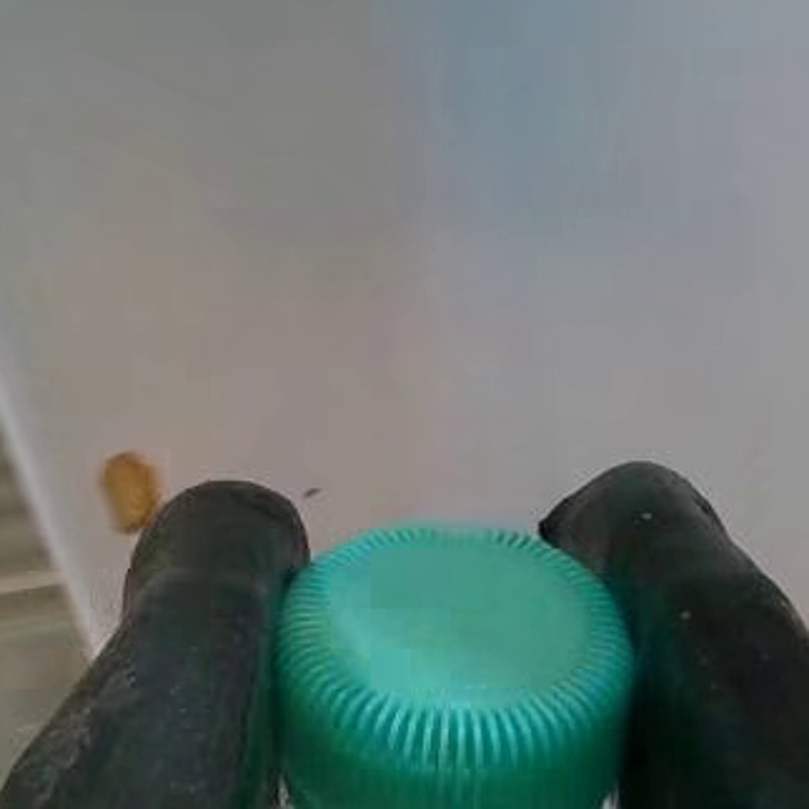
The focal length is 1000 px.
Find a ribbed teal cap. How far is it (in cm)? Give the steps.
Pixel: (452, 657)
Edge pixels: (281, 708), (624, 708)
Size in the image = 624 - 281 = 343 px
True size ≈ 2.5 cm
Depth = focal length * true size / size in the image = 1000 * 2.5 / 343 = 7.3 cm
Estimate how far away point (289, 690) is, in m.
0.074
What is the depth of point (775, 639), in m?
0.068
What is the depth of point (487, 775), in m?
0.069
